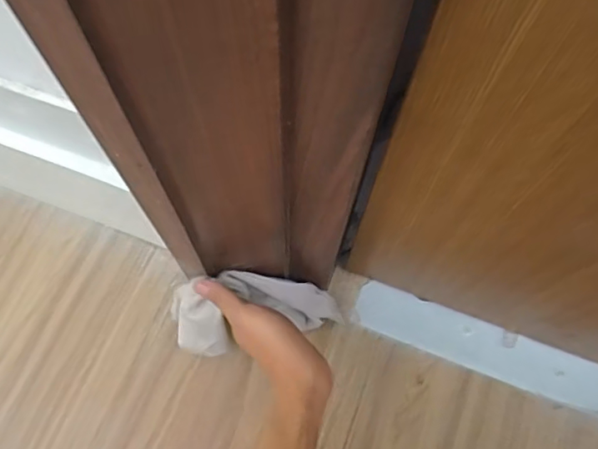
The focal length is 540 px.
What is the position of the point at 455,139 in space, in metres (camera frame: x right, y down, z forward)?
(0.094, -0.051, 0.324)

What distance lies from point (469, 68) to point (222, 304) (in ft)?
0.970

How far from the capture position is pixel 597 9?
212 millimetres

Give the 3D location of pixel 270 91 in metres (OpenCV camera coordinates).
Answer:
(-0.014, -0.065, 0.264)

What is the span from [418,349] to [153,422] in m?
0.299

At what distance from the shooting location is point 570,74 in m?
0.245

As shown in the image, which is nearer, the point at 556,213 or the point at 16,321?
the point at 556,213

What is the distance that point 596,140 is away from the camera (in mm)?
280

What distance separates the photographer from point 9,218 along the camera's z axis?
0.660m

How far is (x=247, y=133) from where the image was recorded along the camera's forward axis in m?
0.309

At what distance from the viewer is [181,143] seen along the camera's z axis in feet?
1.034

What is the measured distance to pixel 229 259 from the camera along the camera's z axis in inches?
21.40

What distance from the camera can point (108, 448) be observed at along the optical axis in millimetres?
570

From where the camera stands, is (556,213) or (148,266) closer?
(556,213)

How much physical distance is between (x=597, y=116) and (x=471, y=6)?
8.9 cm

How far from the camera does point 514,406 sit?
0.584 metres

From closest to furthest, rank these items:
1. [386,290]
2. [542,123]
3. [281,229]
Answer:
[542,123]
[281,229]
[386,290]

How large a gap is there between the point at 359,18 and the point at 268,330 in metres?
0.289

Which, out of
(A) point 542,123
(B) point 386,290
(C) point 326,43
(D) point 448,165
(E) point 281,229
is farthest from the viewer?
(B) point 386,290

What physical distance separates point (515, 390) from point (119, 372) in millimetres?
436

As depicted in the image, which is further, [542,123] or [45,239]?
[45,239]

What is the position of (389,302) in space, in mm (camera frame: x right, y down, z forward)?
(103, 89, 615)

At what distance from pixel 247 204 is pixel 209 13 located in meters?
0.202
